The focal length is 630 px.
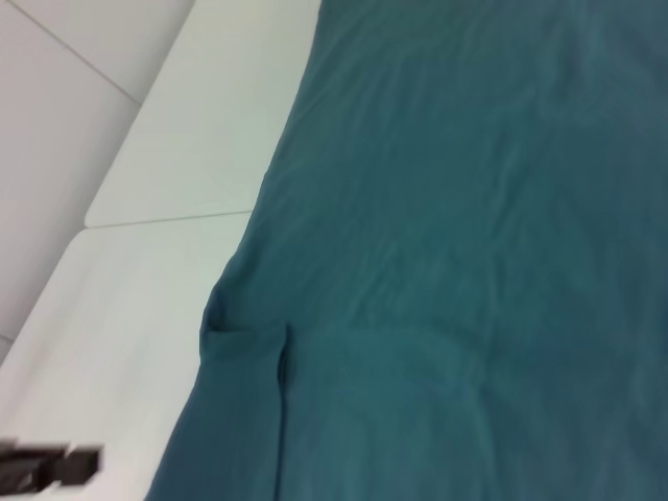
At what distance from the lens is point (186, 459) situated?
1.553 ft

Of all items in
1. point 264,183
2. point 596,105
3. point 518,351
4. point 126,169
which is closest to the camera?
point 518,351

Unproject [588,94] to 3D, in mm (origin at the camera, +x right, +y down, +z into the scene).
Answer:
(165, -106, 426)

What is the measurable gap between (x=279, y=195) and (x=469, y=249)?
0.23 metres

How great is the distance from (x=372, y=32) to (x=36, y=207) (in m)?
0.52

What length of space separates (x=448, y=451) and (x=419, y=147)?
244mm

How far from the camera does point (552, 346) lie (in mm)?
352

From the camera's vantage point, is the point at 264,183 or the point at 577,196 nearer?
the point at 577,196

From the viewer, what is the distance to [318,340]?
465 mm

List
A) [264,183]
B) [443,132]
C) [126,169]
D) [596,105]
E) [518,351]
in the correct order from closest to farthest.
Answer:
1. [518,351]
2. [596,105]
3. [443,132]
4. [264,183]
5. [126,169]

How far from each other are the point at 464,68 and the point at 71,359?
500mm

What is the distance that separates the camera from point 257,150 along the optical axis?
66.5 cm

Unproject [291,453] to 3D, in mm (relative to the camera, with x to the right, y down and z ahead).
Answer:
(-33, 136, 429)

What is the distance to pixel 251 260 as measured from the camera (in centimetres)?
55.7

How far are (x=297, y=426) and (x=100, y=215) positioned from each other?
51.3cm

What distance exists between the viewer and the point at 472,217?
435 mm

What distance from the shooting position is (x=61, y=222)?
88.5 cm

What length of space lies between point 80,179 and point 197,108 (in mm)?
226

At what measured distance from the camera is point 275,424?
44.7cm

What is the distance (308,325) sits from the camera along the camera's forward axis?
0.48 m

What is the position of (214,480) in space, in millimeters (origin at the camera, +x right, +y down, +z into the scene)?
(-89, 161, 450)

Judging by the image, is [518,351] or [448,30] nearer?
[518,351]
